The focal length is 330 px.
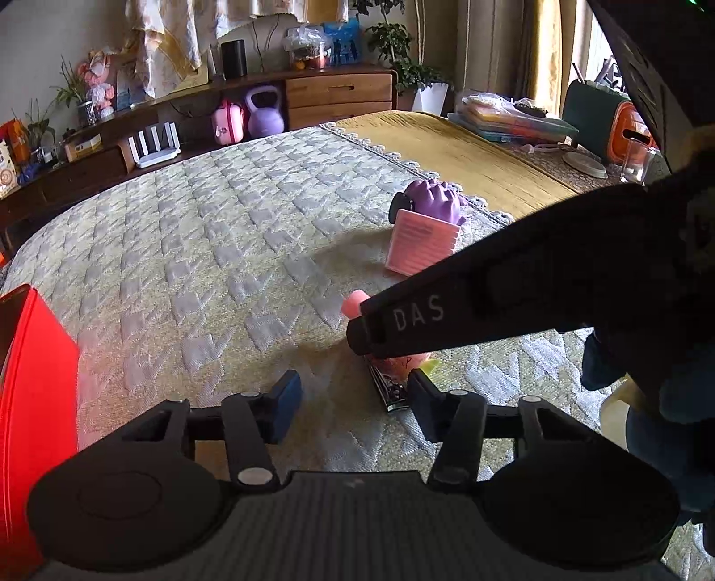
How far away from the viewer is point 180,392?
164 mm

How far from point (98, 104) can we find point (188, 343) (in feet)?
6.198

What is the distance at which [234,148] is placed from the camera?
1.444 feet

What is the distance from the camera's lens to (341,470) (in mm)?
136

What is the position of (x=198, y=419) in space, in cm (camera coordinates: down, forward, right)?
(3.5, 8.5, -4.5)

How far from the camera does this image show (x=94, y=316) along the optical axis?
204 millimetres

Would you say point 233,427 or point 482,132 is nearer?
point 233,427

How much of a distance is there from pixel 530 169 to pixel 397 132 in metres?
0.209

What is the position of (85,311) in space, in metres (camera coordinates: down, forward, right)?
(0.010, 0.209, -0.219)

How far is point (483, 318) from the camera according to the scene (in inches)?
2.65

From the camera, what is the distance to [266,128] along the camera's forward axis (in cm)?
137.5

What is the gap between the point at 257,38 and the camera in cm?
130.7

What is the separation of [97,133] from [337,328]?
1.848 meters

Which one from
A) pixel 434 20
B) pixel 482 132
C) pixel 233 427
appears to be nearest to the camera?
pixel 233 427

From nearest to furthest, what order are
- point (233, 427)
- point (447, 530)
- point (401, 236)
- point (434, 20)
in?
1. point (447, 530)
2. point (233, 427)
3. point (401, 236)
4. point (434, 20)

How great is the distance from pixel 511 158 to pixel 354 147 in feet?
0.729

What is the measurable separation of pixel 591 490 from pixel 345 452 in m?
0.114

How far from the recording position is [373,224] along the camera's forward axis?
0.908ft

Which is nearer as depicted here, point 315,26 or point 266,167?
point 266,167

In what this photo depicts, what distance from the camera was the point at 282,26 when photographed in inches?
50.72

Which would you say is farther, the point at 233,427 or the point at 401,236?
the point at 401,236

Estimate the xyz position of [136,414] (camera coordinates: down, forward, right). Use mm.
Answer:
(65, 151, -122)

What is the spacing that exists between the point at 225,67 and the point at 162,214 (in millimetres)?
1534
